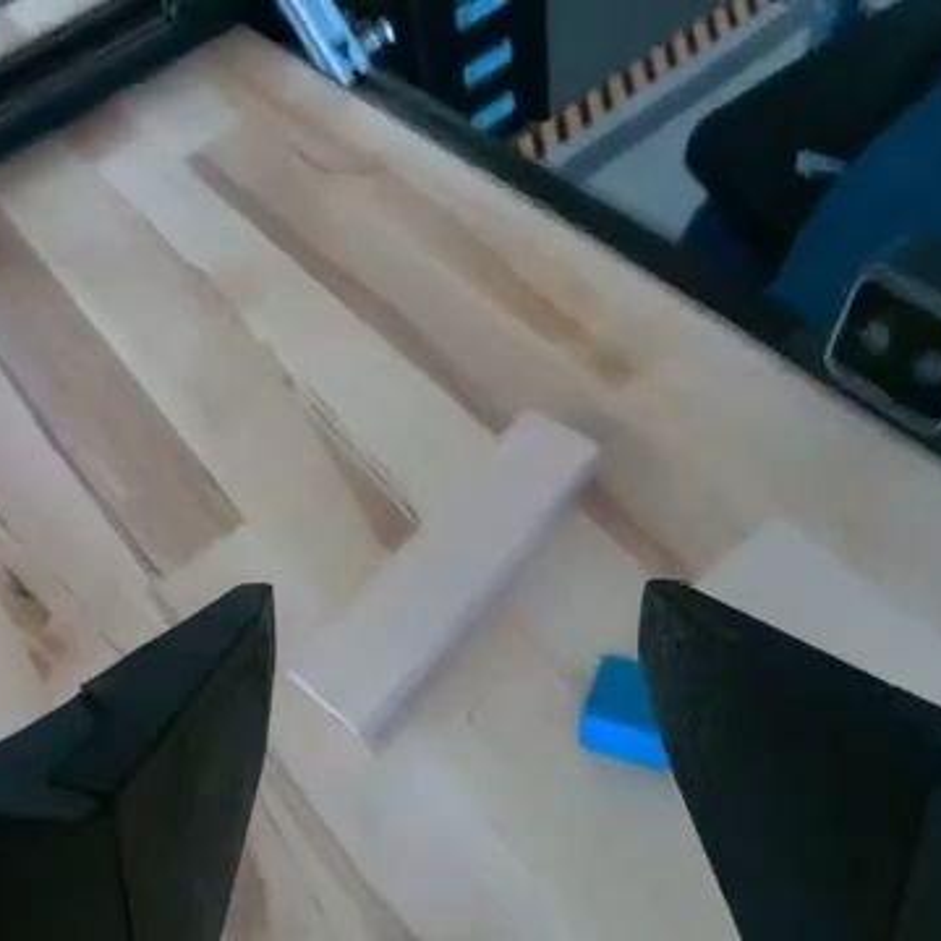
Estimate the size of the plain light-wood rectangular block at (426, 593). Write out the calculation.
True size ≈ 12.1 cm
Edges: (328, 707), (567, 430)
Apparent size = sqrt((567 - 328)^2 + (707 - 430)^2) = 366 px
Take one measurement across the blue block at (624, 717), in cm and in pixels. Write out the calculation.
True size ≈ 2.7 cm
Edges: (624, 660), (624, 759)
Apparent size = 759 - 660 = 99 px
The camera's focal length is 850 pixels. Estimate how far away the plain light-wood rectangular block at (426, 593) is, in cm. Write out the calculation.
Depth = focal length * true size / apparent size = 850 * 12.1 / 366 = 28.1 cm
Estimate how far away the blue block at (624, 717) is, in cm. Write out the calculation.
Depth = focal length * true size / apparent size = 850 * 2.7 / 99 = 23.2 cm
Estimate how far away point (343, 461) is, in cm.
31.9
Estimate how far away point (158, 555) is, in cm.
31.1
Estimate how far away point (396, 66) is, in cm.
54.0
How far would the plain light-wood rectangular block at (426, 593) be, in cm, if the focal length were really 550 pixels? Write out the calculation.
Depth = focal length * true size / apparent size = 550 * 12.1 / 366 = 18.2 cm
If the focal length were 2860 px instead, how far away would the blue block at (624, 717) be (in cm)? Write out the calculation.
Depth = focal length * true size / apparent size = 2860 * 2.7 / 99 = 78.0 cm
